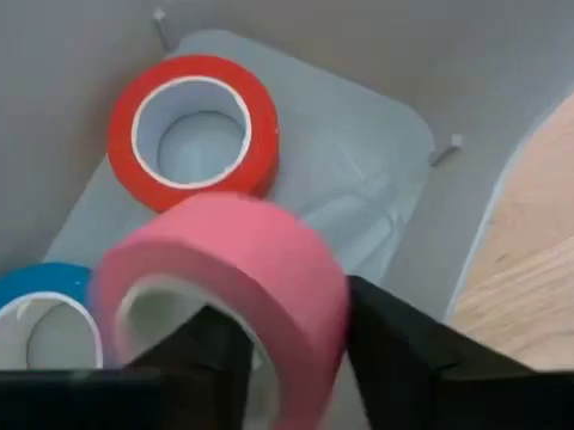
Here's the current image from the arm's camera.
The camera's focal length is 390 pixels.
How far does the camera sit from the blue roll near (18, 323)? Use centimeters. Somewhere near 13.0 centimeters.
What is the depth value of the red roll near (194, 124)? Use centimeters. The camera is 15.3 centimeters from the red roll near (194, 124).
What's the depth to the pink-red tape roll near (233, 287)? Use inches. It's about 2.9 inches away.
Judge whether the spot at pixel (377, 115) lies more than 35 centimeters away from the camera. no
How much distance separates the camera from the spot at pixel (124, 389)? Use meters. Maybe 0.034 meters.
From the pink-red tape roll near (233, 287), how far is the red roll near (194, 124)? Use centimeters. Looks like 9.8 centimeters.
